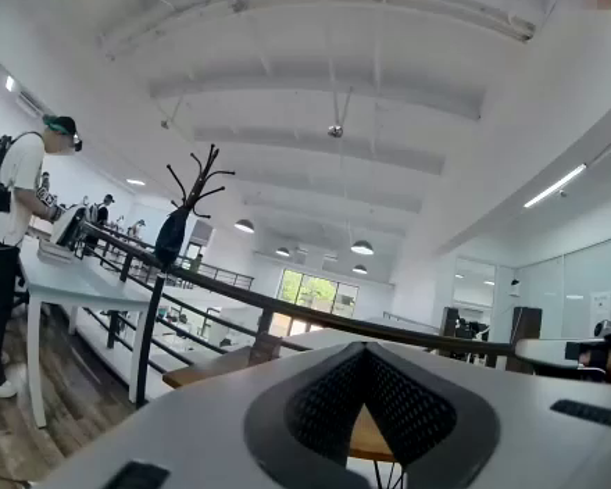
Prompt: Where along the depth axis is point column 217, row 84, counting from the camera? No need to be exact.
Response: Its depth is about 299 cm.

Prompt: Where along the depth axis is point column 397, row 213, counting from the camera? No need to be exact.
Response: Its depth is about 501 cm.

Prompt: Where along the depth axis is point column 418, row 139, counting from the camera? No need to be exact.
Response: Its depth is about 288 cm.

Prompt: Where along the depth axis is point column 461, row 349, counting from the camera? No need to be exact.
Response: Its depth is about 98 cm.

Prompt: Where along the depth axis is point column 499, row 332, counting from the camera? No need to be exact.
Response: Its depth is about 280 cm.

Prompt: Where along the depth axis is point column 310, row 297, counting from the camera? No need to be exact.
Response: Its depth is about 770 cm.

